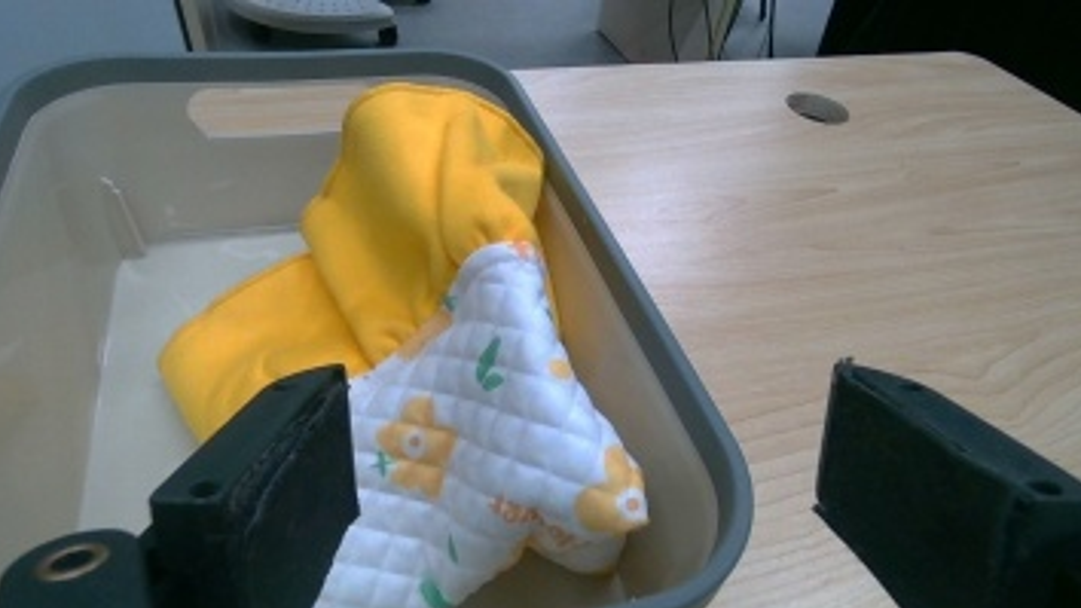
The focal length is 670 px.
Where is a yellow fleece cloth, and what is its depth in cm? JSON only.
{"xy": [432, 190], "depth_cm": 20.8}
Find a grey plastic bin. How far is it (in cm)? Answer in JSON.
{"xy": [129, 200], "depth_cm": 29.8}
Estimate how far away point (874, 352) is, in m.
0.328
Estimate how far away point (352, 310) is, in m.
0.232
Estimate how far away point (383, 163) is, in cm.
21.7
